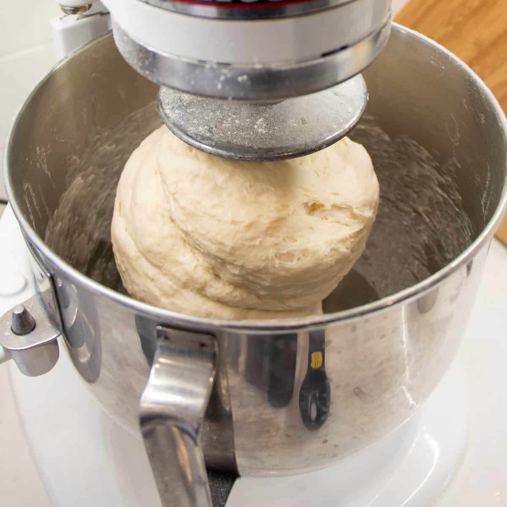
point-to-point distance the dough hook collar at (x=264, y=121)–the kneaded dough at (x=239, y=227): 0.054 meters
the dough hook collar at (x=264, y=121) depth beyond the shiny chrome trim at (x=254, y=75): 0.081 meters
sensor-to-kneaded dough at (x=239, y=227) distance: 0.404 meters
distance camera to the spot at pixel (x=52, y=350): 0.394 meters
